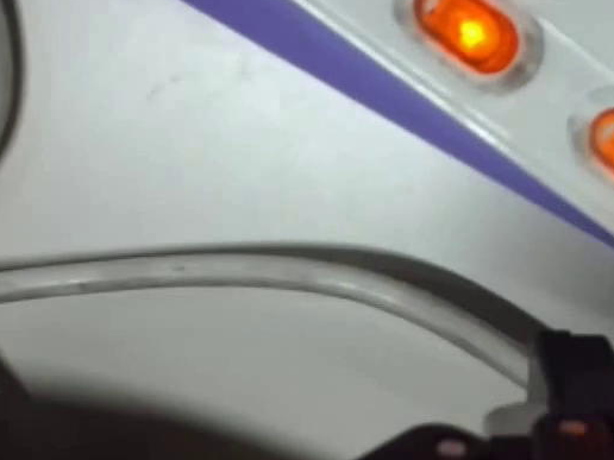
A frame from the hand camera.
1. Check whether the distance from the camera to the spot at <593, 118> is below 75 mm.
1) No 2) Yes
1)
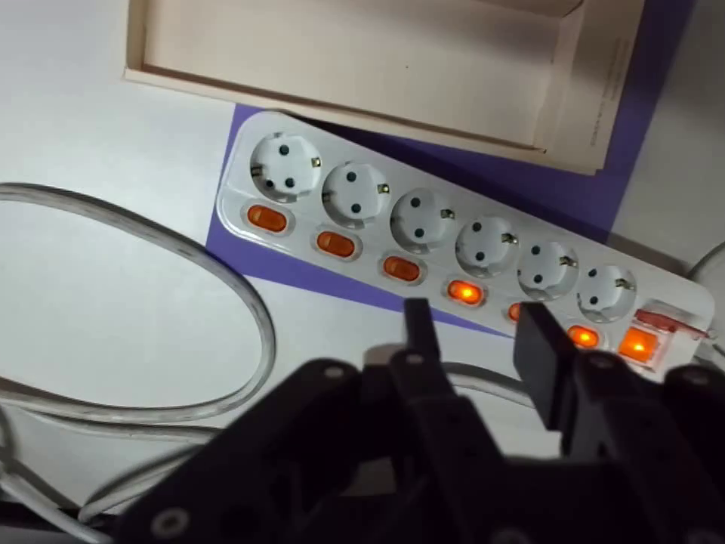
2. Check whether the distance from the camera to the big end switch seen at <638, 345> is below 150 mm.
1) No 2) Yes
1)
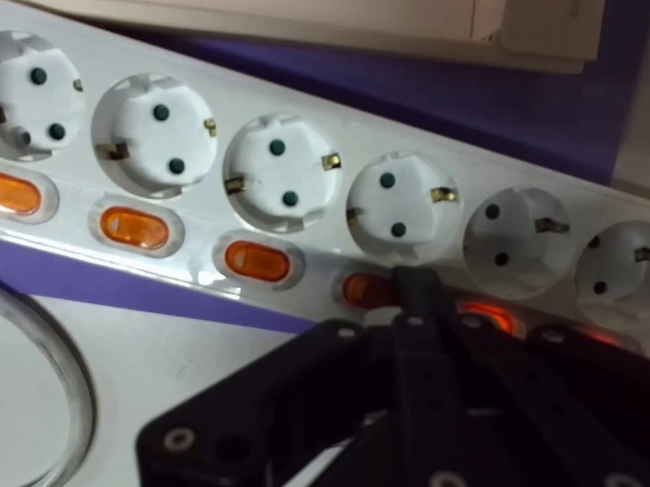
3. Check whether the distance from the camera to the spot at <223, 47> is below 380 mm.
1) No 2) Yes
2)
